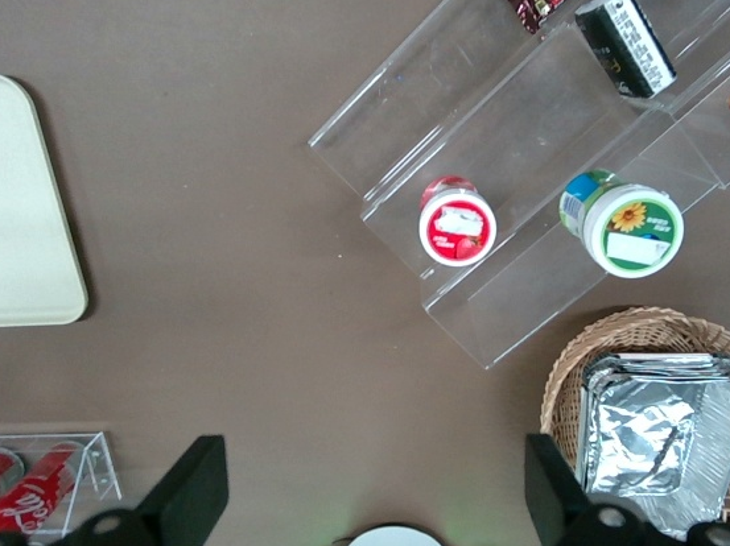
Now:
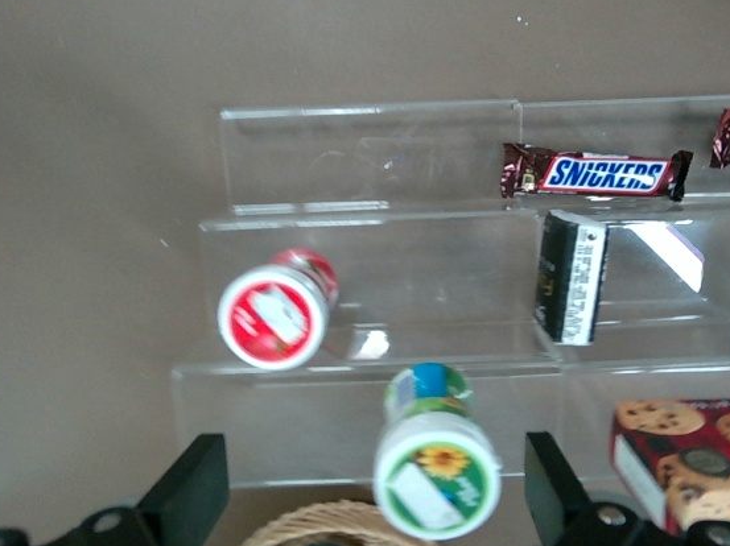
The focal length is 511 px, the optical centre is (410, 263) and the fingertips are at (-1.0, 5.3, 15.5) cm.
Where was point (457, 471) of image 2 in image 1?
[642, 216]
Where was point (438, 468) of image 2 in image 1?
[630, 223]
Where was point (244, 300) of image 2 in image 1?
[434, 230]
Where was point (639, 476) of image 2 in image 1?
out of view
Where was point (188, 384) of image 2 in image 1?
[439, 309]
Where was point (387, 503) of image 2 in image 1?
[613, 266]
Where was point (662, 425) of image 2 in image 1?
out of view
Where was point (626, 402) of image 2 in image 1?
out of view
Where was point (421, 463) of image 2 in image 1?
[617, 229]
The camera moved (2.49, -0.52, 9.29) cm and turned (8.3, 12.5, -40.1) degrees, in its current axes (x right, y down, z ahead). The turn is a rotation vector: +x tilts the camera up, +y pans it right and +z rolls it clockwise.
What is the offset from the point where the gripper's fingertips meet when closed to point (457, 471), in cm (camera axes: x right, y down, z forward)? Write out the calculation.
Match in image 1: (642, 216)
Lens distortion: small
With the camera's turn undone = (642, 216) rotated by (-8.3, -12.5, 40.1) degrees = (482, 401)
Shift in y = 401 - 471 = -70 px
Pixels from centre = 401 - 263 = 138 px
Depth = (focal length * move down - pixels from centre * move ahead) / shift = (511 * (-0.52) - 138 * 9.29) / (-70) = (-265.72 - 1282.02) / (-70) = -1547.74 / (-70) = 22.1 cm
Right of the camera = (x - centre x) * depth / focal length = (457 - 410) * 22.1 / 511 = 2.0 cm
Down from the camera = (y - centre y) * depth / focal length = (471 - 263) * 22.1 / 511 = 9.0 cm
From the fingertips = (right, down, depth) - fingertips = (2.0, 9.0, 22.1) - (-1.0, 5.3, 15.5) = (3.0, 3.7, 6.6) cm
Between the fingers? no
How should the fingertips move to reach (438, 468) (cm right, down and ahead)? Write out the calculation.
Match in image 1: (630, 223)
Lens distortion: small
With the camera's turn undone = (630, 223) rotated by (-8.3, -12.5, 40.1) degrees = (469, 400)
Shift in y = 400 - 468 = -68 px
Pixels from centre = 400 - 263 = 137 px
Depth = (focal length * move down - pixels from centre * move ahead) / shift = (511 * (-0.52) - 137 * 9.29) / (-68) = (-265.72 - 1272.73) / (-68) = -1538.45 / (-68) = 22.6 cm
Right of the camera = (x - centre x) * depth / focal length = (438 - 410) * 22.6 / 511 = 1.2 cm
Down from the camera = (y - centre y) * depth / focal length = (468 - 263) * 22.6 / 511 = 9.1 cm
From the fingertips = (right, down, depth) - fingertips = (1.2, 9.1, 22.6) - (-1.0, 5.3, 15.5) = (2.2, 3.8, 7.1) cm
Between the fingers? no
